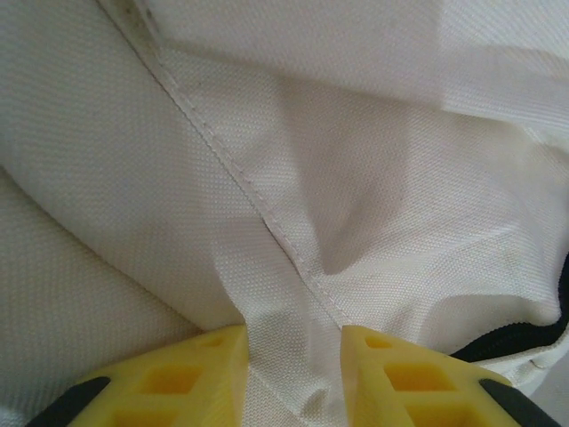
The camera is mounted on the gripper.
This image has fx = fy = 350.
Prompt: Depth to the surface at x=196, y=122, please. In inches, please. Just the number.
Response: 2.8

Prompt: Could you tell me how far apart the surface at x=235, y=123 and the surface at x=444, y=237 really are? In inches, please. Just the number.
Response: 2.7

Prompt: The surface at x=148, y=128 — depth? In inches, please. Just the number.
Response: 2.7

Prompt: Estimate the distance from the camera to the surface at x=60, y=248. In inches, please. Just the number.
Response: 2.7

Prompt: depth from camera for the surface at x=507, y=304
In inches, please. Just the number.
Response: 4.9

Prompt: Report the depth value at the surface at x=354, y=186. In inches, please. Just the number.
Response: 3.6

